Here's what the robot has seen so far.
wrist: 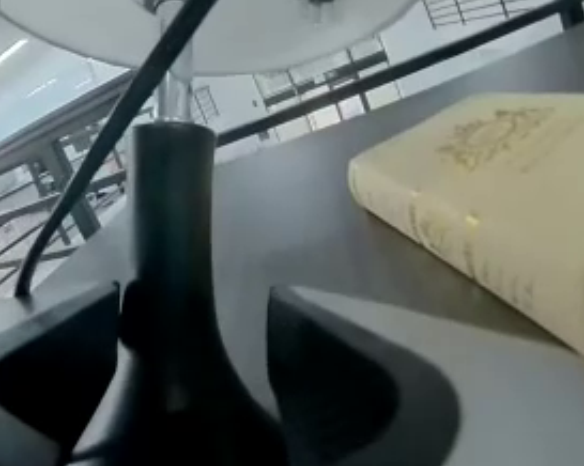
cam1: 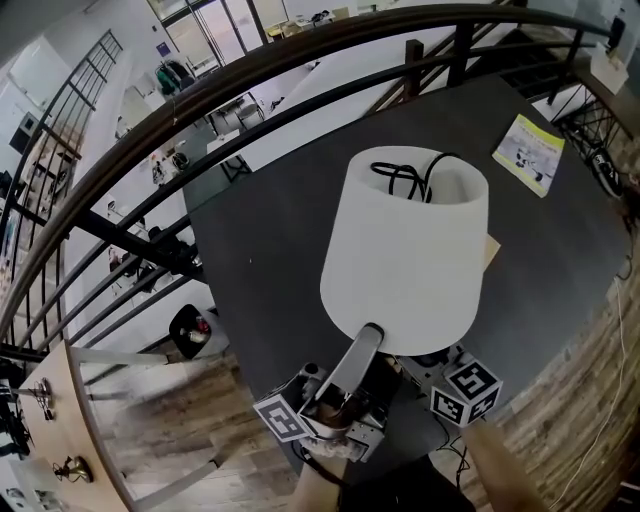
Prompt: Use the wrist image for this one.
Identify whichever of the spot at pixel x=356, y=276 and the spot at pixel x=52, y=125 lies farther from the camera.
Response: The spot at pixel x=52, y=125.

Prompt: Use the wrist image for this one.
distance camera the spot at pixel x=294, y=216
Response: 349 mm.

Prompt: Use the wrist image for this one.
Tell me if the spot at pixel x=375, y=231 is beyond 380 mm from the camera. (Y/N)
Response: N.

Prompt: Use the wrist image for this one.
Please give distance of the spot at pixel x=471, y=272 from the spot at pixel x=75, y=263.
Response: 463 mm.

